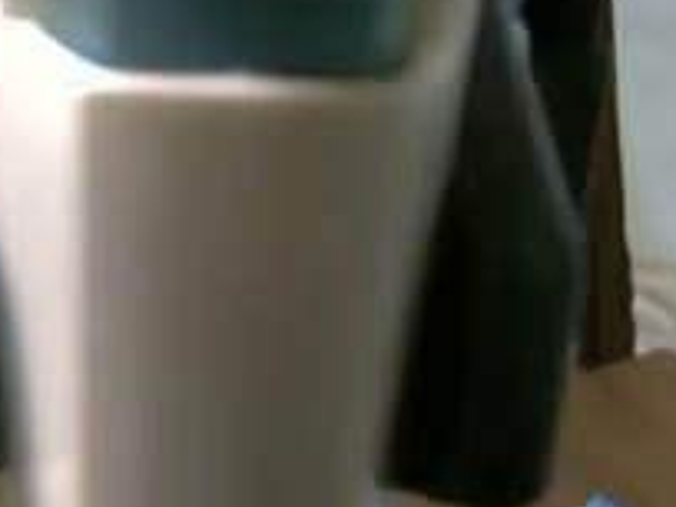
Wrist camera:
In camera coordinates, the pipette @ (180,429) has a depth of 60 mm.
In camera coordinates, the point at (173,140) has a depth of 55 mm.
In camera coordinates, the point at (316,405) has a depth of 61 mm.
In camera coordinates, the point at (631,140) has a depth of 1017 mm.
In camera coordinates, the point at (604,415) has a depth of 945 mm.
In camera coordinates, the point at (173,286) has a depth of 58 mm.
